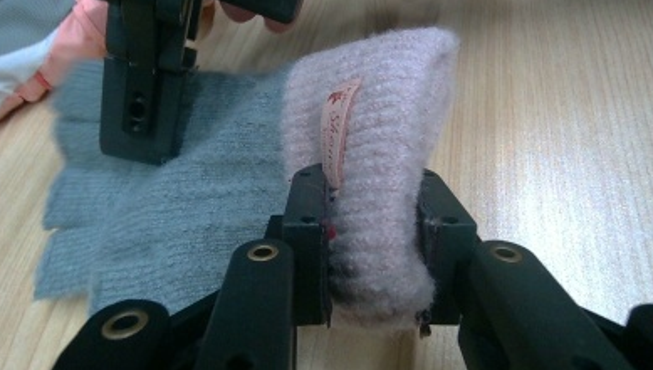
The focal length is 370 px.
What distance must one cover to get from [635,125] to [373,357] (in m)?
0.123

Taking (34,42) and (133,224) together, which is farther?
(34,42)

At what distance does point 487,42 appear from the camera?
16.2 centimetres

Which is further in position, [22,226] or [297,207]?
[22,226]

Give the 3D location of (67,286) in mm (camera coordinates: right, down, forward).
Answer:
(-84, 33, 118)

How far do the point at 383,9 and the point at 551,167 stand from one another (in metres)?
0.115

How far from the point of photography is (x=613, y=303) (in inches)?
4.08

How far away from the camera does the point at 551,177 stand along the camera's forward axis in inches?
4.95

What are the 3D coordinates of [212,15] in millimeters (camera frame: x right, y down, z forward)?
(-65, -96, 207)

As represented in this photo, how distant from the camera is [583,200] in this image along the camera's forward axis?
0.392ft

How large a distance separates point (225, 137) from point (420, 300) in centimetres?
9.6

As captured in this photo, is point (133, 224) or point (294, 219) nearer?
point (294, 219)

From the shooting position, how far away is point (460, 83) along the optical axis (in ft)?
0.504

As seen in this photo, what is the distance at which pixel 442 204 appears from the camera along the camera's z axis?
3.27 inches

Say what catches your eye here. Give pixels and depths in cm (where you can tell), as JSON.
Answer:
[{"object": "grey fabric", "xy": [175, 211], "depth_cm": 12.4}, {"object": "cuff", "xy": [376, 110]}]

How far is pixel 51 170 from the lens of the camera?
178mm

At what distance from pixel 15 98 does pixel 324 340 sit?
207 mm

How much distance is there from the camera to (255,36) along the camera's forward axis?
19.6 cm
